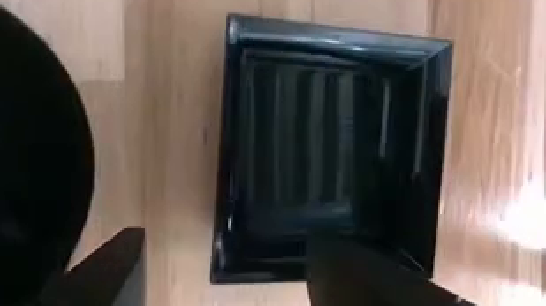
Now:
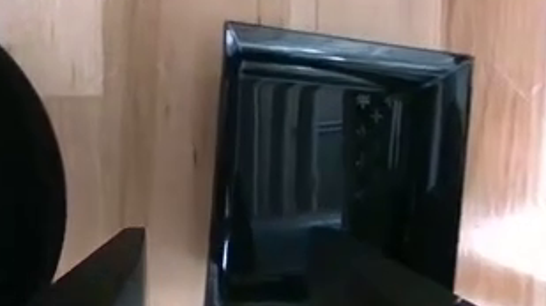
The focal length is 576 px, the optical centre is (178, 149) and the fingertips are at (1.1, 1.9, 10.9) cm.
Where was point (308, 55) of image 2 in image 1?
[303, 43]
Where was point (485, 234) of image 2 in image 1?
[468, 203]
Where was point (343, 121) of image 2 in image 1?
[337, 101]
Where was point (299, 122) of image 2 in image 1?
[297, 102]
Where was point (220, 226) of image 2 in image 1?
[225, 200]
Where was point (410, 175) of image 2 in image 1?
[398, 149]
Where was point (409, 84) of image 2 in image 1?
[396, 67]
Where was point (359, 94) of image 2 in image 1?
[351, 77]
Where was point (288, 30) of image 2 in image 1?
[286, 22]
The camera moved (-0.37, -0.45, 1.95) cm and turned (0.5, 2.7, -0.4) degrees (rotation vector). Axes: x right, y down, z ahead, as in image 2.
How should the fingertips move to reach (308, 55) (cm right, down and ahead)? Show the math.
In image 1: (303, 43)
Lens distortion: small
Corrected for the turn = (303, 43) rotated by (-0.5, -2.7, 0.4) degrees = (275, 50)
Parallax in x = 275 - 308 = -33 px
Pixels from centre = 275 - 178 = 97 px
Depth = (focal length · move right - pixels from centre · move ahead) / parallax = (576 · (-0.37) - 97 · 1.95) / (-33) = (-213.12 - 189.15) / (-33) = -402.27 / (-33) = 12.2 cm
Right of the camera = (x - centre x) · depth / focal length = (308 - 178) · 12.2 / 576 = 2.8 cm
Down from the camera = (y - centre y) · depth / focal length = (55 - 149) · 12.2 / 576 = -2.0 cm
Offset = (right, down, depth) - fingertips = (2.8, -2.0, 12.2) - (1.1, 1.9, 10.9) = (1.7, -3.9, 1.3) cm
Between the fingers? no
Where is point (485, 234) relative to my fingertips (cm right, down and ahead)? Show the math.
In image 1: (468, 203)
Lens distortion: small
Corrected for the turn = (468, 203) rotated by (-0.5, -2.7, 0.4) degrees = (435, 209)
Parallax in x = 435 - 485 = -50 px
Pixels from centre = 435 - 178 = 257 px
Depth = (focal length · move right - pixels from centre · move ahead) / parallax = (576 · (-0.37) - 257 · 1.95) / (-50) = (-213.12 - 501.15) / (-50) = -714.27 / (-50) = 14.3 cm
Right of the camera = (x - centre x) · depth / focal length = (485 - 178) · 14.3 / 576 = 7.6 cm
Down from the camera = (y - centre y) · depth / focal length = (234 - 149) · 14.3 / 576 = 2.1 cm
Offset = (right, down, depth) - fingertips = (7.6, 2.1, 14.3) - (1.1, 1.9, 10.9) = (6.5, 0.2, 3.4) cm
Between the fingers? no
